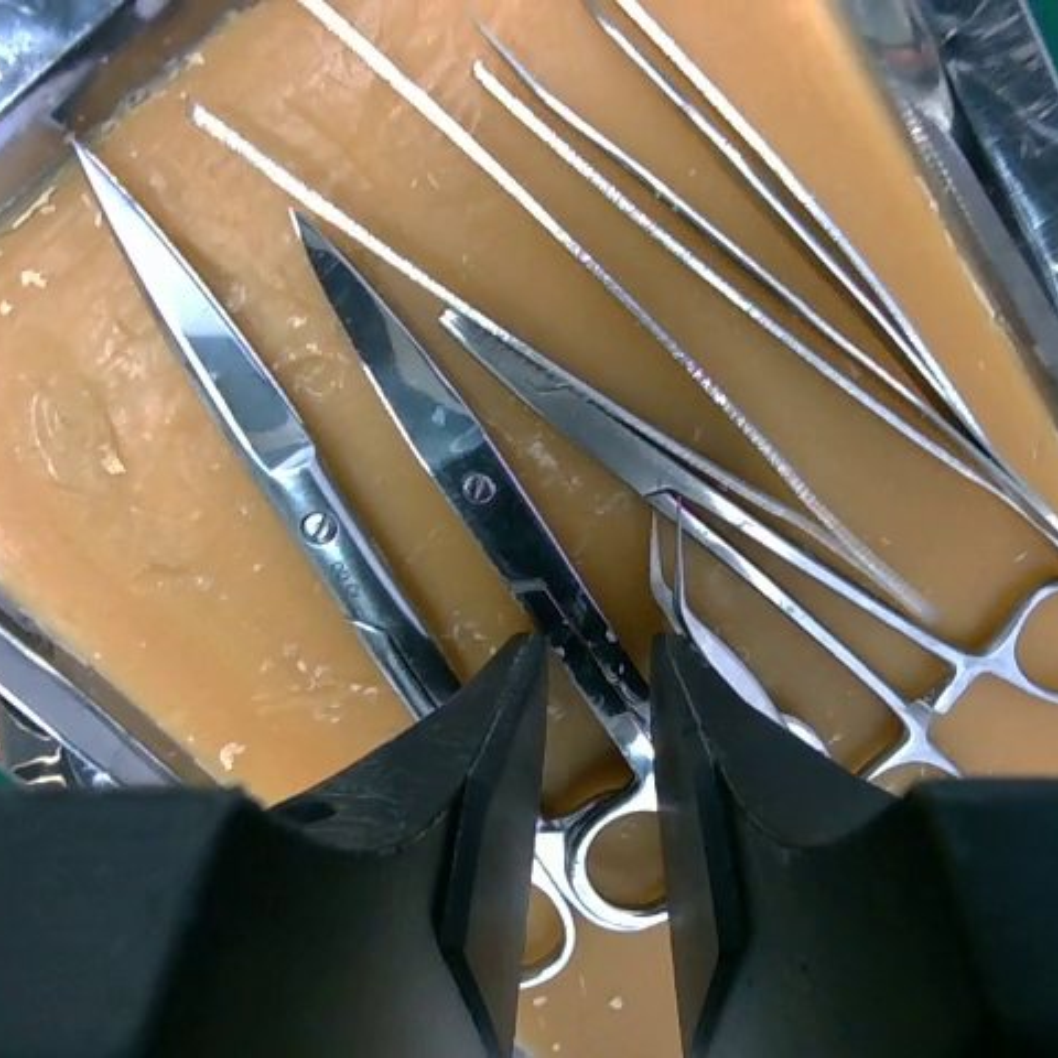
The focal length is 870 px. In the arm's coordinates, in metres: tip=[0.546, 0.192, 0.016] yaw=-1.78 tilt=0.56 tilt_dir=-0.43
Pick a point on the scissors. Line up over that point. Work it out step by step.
Scissors: at (567, 402)
Where the gripper would land: (582, 635)
Error right in the image: about -0.003 m
Error up in the image: about 0.040 m
Image right, in the arm's axes = (cos(yaw), sin(yaw)) = (cos(-1.78), sin(-1.78)) = (-0.208, -0.978)
Image up, in the arm's axes = (-sin(yaw), cos(yaw)) = (0.978, -0.208)
Move = error right * image right + error up * image up = -0.003 * (-0.208, -0.978) + 0.040 * (0.978, -0.208) = (0.040, -0.005) m
New position = tip + move = (0.546, 0.192) + (0.040, -0.005) = (0.586, 0.187) m
Length of the move = sqrt(0.040^2 + (-0.005)^2) = 0.040 m
Lined up before moving (within 0.02 m)? 0.040 >= 0.02, so no
